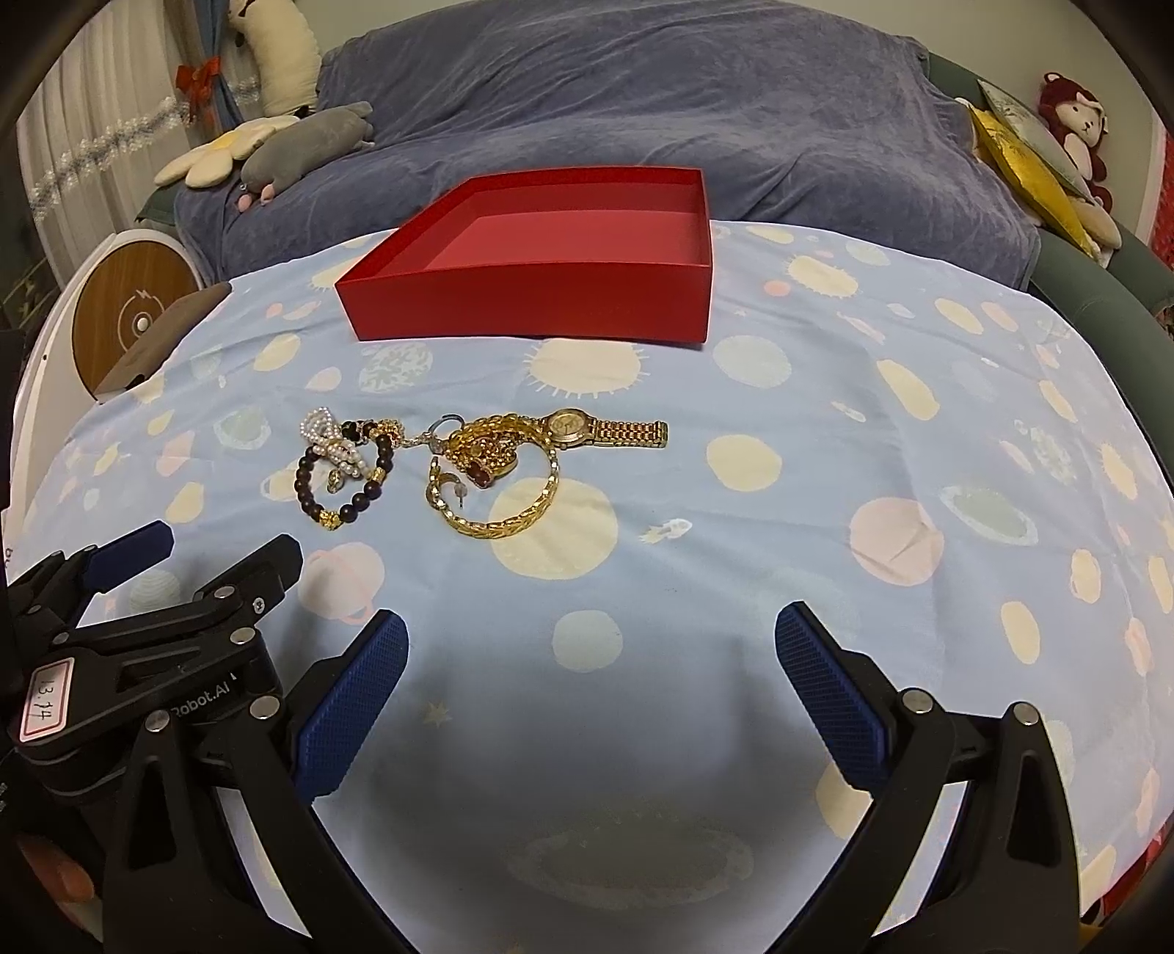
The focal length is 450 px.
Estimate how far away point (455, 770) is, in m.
0.122
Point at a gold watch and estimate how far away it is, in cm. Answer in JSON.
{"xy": [572, 428], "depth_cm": 21.0}
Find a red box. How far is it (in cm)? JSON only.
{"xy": [593, 249], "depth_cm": 33.6}
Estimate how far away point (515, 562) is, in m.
0.171
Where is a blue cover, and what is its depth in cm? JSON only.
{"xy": [808, 117], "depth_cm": 75.9}
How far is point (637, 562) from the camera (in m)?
0.168
